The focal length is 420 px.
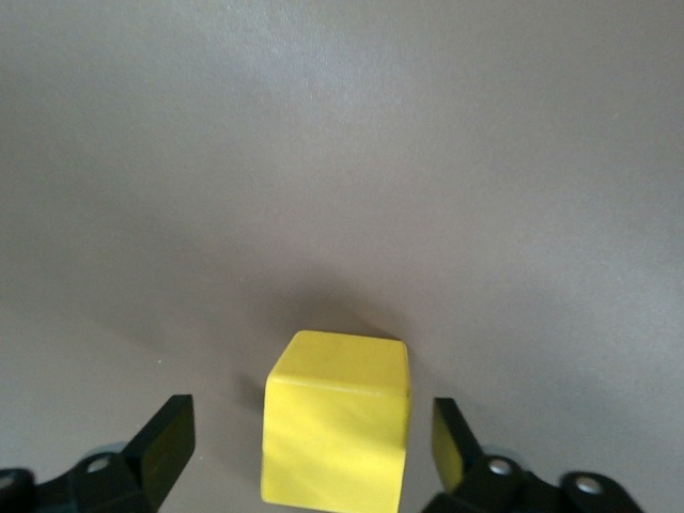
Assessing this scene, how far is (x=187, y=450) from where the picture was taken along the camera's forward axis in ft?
0.475

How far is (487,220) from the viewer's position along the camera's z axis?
6.66 inches

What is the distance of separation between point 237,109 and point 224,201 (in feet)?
0.127

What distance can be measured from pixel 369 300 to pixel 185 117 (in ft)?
0.364

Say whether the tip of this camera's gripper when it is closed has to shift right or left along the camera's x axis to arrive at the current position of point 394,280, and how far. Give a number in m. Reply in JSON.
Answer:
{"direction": "right", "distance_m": 0.032}

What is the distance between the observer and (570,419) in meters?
0.179

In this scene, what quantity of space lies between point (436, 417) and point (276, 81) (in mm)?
143

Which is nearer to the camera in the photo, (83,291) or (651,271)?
(651,271)

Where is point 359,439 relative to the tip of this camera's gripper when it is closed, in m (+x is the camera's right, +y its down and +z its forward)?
(0.016, 0.001, -0.027)

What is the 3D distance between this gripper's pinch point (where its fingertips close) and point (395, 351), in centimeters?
3.9

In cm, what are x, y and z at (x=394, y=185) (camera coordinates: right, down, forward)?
(2.1, -3.0, 17.1)

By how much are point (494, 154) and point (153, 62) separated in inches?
5.76

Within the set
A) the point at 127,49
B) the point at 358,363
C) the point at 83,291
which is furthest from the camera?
the point at 83,291

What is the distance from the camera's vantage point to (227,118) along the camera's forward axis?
17.3 centimetres

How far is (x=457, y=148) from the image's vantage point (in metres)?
0.166

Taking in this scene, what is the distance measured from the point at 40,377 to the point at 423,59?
0.761 ft

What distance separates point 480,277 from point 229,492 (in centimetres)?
16.0

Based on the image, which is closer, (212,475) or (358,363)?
(358,363)

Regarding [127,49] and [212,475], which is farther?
[212,475]

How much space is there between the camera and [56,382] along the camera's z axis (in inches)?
7.98

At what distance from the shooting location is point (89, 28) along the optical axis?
173 mm

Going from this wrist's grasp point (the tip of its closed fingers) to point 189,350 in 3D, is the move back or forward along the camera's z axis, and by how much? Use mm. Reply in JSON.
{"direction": "forward", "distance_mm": 29}

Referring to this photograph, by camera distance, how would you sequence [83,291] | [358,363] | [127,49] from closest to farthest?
[358,363]
[127,49]
[83,291]

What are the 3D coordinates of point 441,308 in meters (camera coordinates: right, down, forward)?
(0.042, 0.021, 0.177)

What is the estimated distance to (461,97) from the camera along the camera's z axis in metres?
0.163

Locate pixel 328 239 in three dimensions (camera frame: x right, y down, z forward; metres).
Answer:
(-0.007, -0.008, 0.177)

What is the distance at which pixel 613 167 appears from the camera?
0.528ft
